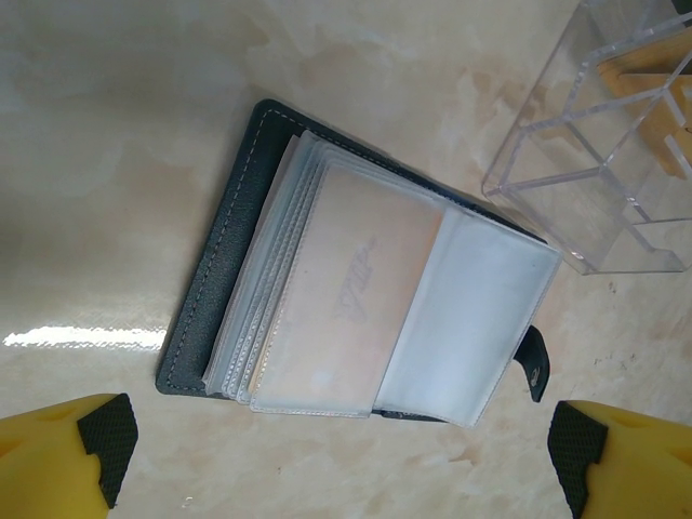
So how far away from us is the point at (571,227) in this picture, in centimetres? Around 22.6 centimetres.
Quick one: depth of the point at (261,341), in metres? Its depth is about 0.148 metres.
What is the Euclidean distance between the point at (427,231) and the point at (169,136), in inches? That's roughly 3.8 inches.
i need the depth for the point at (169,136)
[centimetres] It's roughly 12.6 centimetres from the lens.
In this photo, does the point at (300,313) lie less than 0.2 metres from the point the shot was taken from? yes
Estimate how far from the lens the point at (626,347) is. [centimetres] That's 29.8 centimetres.
